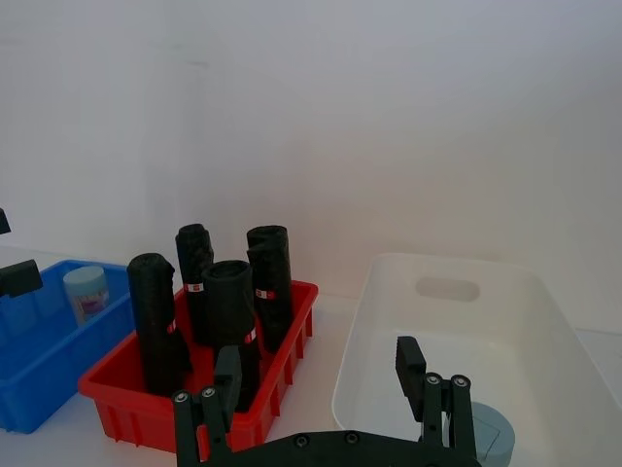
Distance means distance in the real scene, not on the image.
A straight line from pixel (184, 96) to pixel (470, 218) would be 17.4 inches long.
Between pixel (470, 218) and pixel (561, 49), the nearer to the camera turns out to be pixel (561, 49).
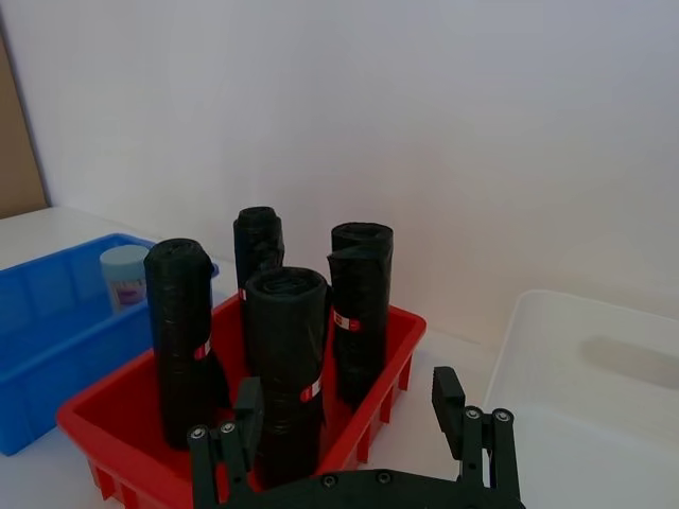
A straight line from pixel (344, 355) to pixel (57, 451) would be 9.1 inches long.
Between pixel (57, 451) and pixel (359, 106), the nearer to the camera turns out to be pixel (57, 451).
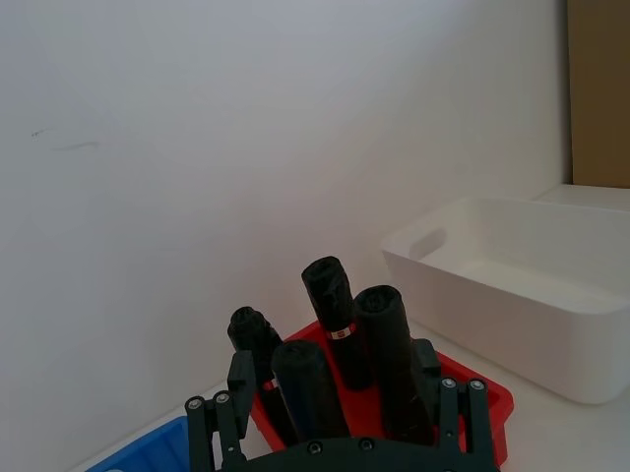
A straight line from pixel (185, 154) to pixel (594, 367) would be 18.3 inches long.
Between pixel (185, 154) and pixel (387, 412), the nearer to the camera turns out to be pixel (387, 412).
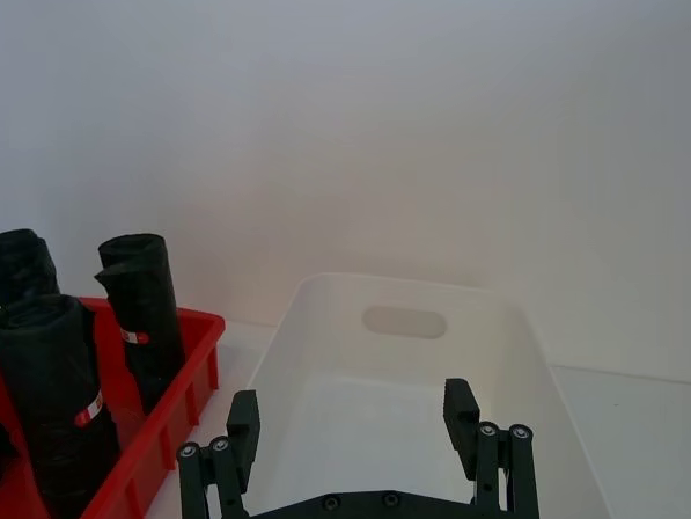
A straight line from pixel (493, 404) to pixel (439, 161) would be 8.9 inches long.
